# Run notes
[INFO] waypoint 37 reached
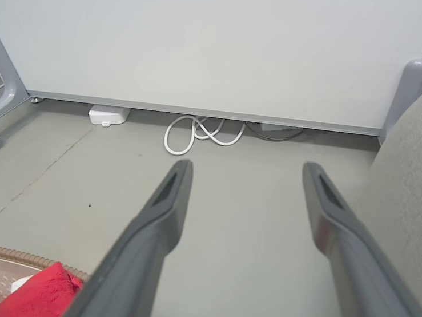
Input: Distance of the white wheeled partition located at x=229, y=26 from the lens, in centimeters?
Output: ~53.8 cm
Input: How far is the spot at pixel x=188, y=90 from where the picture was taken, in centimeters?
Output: ~66.8 cm
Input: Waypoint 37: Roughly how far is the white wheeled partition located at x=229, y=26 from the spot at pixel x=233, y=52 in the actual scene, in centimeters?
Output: ~5.2 cm
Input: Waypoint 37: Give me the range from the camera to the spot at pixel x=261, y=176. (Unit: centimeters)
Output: ~61.5 cm
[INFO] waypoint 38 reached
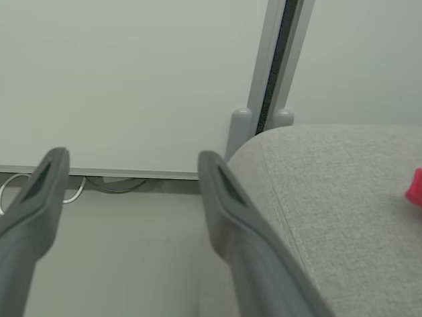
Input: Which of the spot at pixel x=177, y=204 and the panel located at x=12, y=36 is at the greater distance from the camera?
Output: the spot at pixel x=177, y=204
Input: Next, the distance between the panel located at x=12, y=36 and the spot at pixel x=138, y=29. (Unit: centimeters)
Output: ~23.3 cm
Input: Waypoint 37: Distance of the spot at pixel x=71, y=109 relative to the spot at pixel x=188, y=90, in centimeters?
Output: ~42.1 cm
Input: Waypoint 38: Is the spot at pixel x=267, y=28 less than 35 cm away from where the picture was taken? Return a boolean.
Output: false
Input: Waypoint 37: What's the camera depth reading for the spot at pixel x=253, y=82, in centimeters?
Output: ~60.1 cm
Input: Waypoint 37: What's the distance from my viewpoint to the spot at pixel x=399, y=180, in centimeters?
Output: ~24.3 cm
